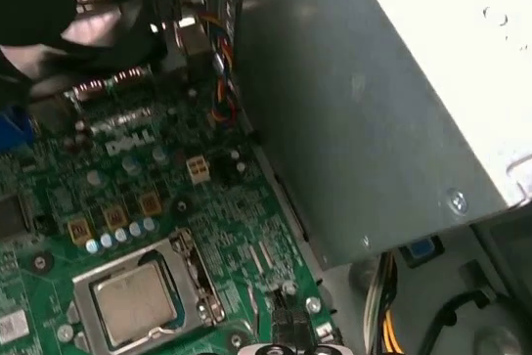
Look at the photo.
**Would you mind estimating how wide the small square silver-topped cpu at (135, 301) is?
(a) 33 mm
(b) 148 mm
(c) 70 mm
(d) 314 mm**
a

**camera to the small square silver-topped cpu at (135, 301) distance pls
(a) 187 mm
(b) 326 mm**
a

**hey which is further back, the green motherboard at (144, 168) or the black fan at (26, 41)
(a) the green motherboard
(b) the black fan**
a

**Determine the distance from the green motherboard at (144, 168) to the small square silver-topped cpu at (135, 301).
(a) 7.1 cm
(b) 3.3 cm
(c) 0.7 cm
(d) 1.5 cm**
a

